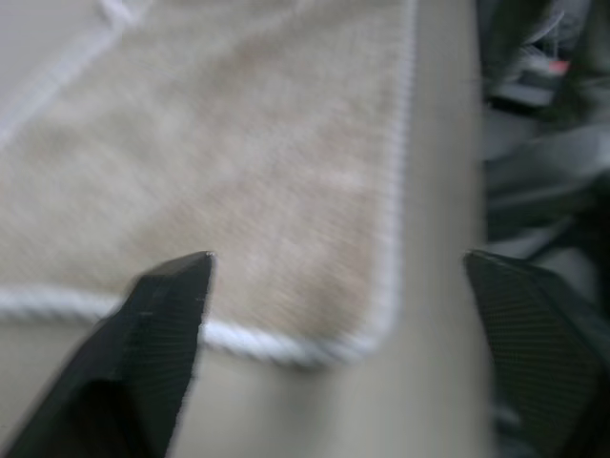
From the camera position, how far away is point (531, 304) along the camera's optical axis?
7.3 centimetres

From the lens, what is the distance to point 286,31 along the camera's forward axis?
254 millimetres

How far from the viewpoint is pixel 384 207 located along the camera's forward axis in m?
0.183

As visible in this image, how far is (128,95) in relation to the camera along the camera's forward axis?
227mm

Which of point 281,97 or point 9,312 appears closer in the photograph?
point 9,312

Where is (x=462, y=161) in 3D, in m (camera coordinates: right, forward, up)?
(0.085, 0.201, 0.037)

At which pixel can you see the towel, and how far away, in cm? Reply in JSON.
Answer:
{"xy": [286, 190], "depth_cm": 18.5}

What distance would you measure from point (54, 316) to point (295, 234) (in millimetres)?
107

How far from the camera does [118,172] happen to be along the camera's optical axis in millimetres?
194

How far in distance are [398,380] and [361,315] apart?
2.8 cm

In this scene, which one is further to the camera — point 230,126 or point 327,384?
point 230,126

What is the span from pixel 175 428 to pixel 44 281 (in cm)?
12.4

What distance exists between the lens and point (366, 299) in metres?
0.158

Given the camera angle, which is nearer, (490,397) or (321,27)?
(490,397)

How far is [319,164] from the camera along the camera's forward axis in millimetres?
194

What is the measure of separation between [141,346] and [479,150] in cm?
20.0

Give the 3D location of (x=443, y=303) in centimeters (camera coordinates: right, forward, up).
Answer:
(5.8, 15.8, -3.1)

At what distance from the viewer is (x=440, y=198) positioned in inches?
7.36
